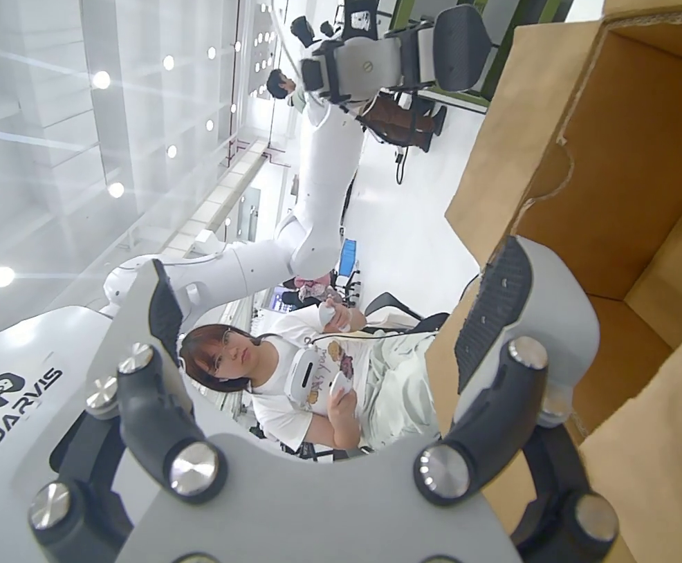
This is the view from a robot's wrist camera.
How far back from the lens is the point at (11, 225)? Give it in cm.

About 367.7cm from the camera.

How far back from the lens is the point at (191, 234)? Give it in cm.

About 631.8cm from the camera.

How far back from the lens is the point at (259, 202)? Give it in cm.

About 641.9cm from the camera.

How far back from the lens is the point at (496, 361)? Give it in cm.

About 7.6cm from the camera.

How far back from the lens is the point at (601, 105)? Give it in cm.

About 24.7cm from the camera.

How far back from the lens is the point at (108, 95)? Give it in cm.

About 423.5cm from the camera.

